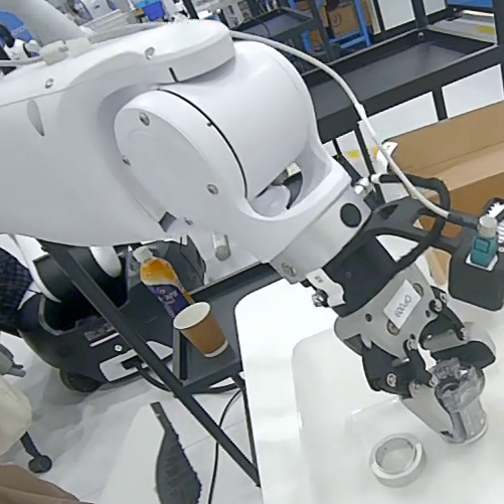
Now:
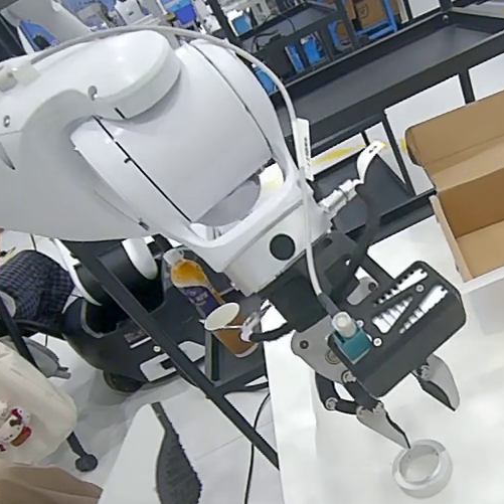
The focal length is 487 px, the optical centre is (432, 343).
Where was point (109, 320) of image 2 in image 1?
[68, 317]
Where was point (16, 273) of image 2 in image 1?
out of view
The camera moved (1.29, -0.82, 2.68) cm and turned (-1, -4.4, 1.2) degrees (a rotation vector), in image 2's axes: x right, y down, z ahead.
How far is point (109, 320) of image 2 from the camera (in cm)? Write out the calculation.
Same point in image 1: (68, 317)
Lens distortion: too large to triangulate
Depth by eye ≈ 134.1 cm
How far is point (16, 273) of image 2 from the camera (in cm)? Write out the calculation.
Same point in image 1: out of view, so can't triangulate
Depth by eye ≈ 121.1 cm
